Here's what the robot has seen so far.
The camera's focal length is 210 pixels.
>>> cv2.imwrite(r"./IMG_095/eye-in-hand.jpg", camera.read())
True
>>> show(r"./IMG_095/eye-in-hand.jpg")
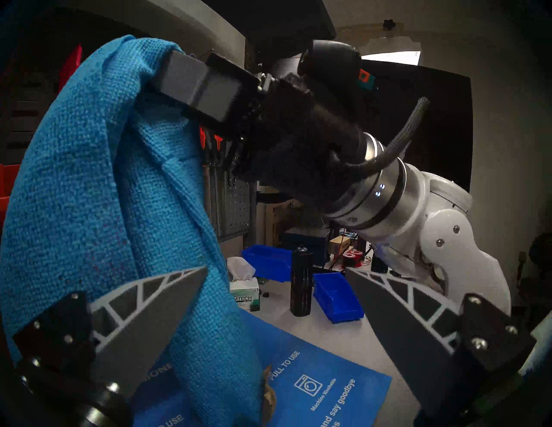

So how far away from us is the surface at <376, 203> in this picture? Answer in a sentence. The depth is 153 mm.
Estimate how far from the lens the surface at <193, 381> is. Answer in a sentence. I'd say 98 mm.
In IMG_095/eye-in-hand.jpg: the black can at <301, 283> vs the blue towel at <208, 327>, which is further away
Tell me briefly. Farther: the black can
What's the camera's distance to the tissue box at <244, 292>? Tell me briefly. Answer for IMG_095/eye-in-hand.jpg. Roughly 632 mm from the viewpoint.
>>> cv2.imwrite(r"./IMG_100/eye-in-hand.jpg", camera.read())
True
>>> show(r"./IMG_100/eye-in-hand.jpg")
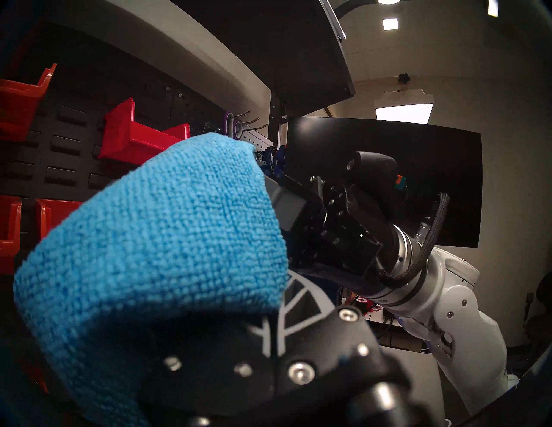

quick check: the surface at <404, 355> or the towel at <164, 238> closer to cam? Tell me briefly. Should be the towel at <164, 238>.
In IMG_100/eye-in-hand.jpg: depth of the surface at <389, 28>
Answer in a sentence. The camera is 1474 mm from the surface at <389, 28>.
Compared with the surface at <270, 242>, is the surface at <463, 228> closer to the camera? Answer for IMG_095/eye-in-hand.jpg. yes
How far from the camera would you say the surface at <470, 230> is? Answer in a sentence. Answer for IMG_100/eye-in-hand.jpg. It's 535 mm away.
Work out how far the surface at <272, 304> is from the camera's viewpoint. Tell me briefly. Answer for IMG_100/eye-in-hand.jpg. 78 mm from the camera.
